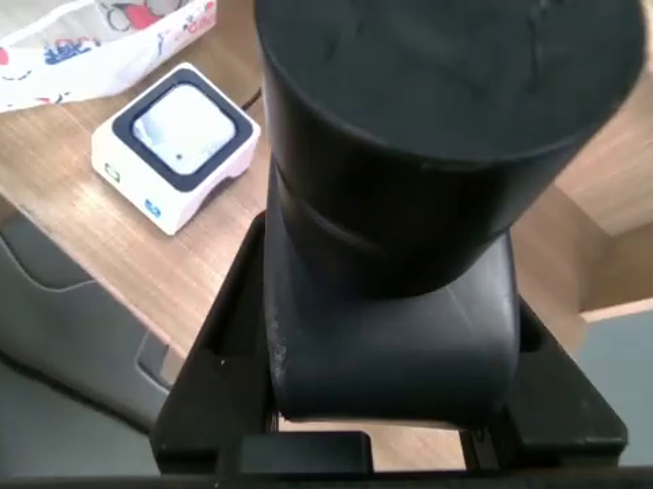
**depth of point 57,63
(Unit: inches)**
~13.2 inches.

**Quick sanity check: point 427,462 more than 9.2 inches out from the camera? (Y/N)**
Y.

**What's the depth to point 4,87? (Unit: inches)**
~12.9 inches.

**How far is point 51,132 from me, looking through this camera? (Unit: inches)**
~15.3 inches.

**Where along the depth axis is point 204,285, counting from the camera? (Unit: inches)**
~15.8 inches.

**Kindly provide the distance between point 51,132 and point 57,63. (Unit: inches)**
~3.0 inches.

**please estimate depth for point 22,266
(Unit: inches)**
~36.6 inches.

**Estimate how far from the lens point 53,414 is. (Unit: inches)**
~34.9 inches.

